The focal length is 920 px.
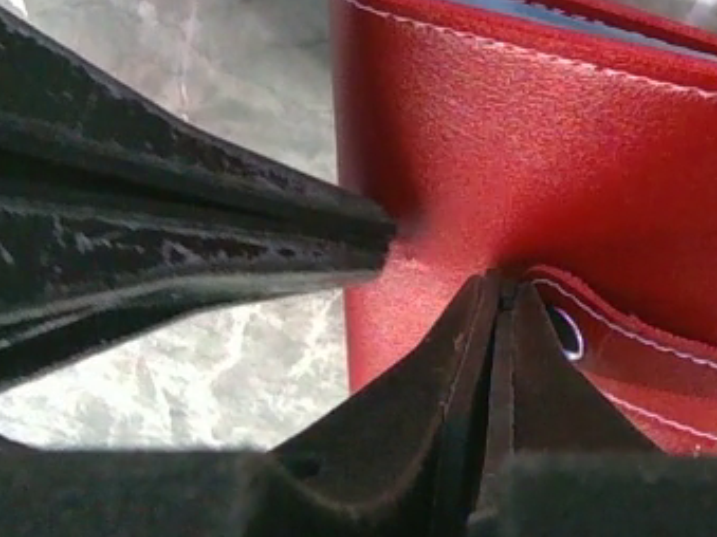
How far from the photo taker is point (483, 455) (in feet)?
0.28

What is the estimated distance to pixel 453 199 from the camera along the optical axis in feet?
0.47

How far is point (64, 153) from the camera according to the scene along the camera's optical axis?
0.11 metres

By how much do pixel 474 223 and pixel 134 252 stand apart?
0.175 ft

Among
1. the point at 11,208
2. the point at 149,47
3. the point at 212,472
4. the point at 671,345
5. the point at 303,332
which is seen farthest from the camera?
the point at 303,332

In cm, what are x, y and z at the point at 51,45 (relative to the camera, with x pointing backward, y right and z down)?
(-10.9, -3.4, -2.5)

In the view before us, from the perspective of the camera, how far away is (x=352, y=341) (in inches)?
7.18

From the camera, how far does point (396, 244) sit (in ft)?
0.51

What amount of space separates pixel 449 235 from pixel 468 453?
0.07m

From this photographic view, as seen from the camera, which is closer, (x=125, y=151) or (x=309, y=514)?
(x=309, y=514)

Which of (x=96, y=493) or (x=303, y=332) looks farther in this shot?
(x=303, y=332)

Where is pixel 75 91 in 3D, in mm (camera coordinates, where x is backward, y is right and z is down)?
(-109, -31, -20)

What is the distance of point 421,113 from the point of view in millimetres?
136

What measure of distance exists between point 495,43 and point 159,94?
3.40 inches

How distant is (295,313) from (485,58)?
99mm

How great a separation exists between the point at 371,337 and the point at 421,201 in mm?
37

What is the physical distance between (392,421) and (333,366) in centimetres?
12.7

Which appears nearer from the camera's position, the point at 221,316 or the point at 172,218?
the point at 172,218

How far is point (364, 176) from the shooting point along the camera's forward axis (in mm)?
151

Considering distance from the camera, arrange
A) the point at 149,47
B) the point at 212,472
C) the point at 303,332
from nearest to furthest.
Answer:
1. the point at 212,472
2. the point at 149,47
3. the point at 303,332

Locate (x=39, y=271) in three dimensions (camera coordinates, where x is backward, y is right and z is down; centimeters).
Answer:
(-10.4, -3.3, 0.0)

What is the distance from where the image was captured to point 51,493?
0.04m

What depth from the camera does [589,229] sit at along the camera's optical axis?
0.13 m
